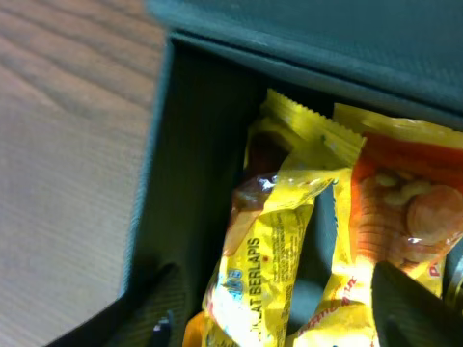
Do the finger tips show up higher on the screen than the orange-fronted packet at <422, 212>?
No.

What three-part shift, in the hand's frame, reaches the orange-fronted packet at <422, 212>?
4.9 centimeters right / 1.6 centimeters up / 1.6 centimeters forward.

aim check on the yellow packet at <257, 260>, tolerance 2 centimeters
Yes.

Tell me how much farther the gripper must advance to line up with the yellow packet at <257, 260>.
Approximately 1.9 centimeters.

